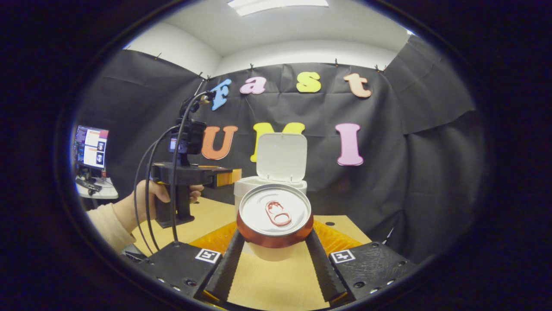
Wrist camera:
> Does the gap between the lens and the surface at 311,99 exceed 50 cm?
Yes
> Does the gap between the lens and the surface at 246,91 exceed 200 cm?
No
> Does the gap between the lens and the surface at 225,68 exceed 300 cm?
No
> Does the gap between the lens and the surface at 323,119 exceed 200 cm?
No
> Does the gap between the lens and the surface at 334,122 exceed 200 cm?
No
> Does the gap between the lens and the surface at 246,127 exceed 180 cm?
No
